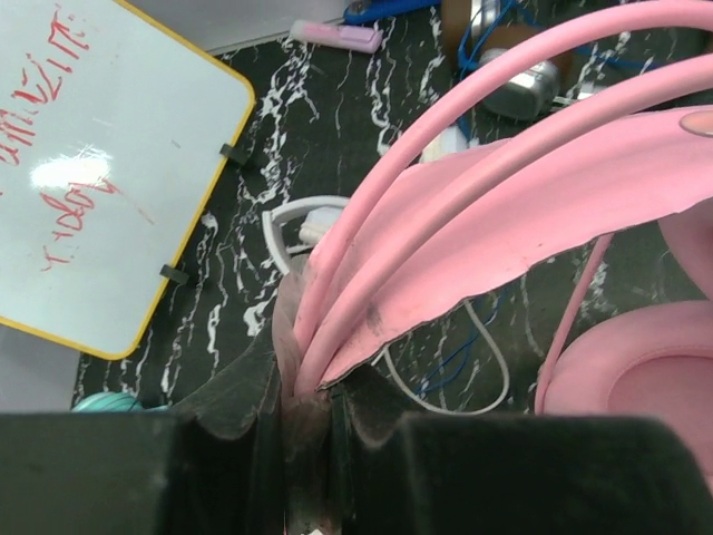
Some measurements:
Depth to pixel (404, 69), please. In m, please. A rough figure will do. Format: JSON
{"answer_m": 0.51}
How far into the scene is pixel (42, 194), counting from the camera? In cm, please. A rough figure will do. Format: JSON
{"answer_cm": 46}
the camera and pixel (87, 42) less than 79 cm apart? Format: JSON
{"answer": true}
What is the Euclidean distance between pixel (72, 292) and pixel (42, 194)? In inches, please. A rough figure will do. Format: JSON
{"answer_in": 4}
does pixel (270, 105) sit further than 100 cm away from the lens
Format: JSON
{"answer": false}
